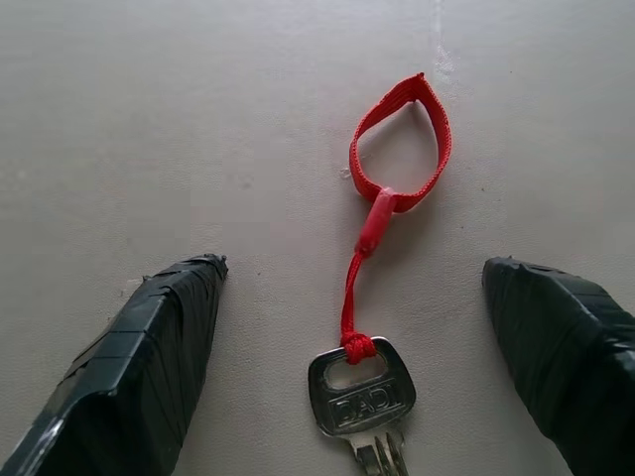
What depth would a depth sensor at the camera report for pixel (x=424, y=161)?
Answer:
As far as I can tell, pixel (x=424, y=161) is 117 mm from the camera.
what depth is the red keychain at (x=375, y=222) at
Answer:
The red keychain at (x=375, y=222) lies at roughly 100 mm from the camera.
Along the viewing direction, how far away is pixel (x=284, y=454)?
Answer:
The distance between the lens and pixel (x=284, y=454) is 88 mm.
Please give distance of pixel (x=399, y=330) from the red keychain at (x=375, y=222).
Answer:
From pixel (x=399, y=330) to the red keychain at (x=375, y=222) it is 28 mm.
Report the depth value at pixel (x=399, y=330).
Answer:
Pixel (x=399, y=330) appears at a camera distance of 99 mm.
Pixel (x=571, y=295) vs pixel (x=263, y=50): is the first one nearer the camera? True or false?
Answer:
True.
